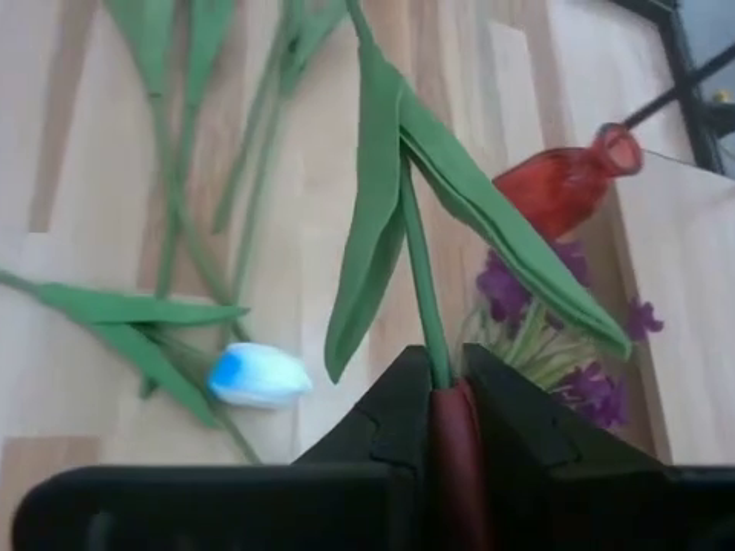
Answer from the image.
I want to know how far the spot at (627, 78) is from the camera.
It's roughly 20.9 in from the lens.
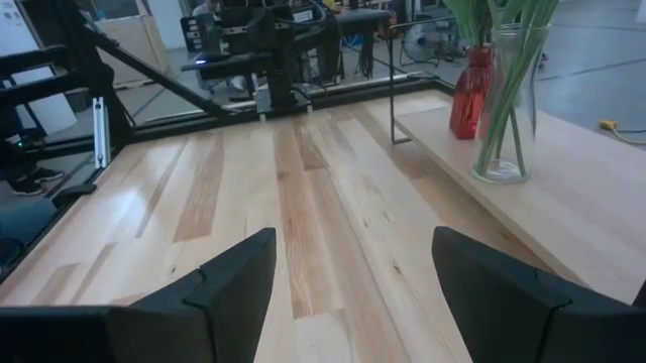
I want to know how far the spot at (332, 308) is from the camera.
It's roughly 11.1 in from the lens.
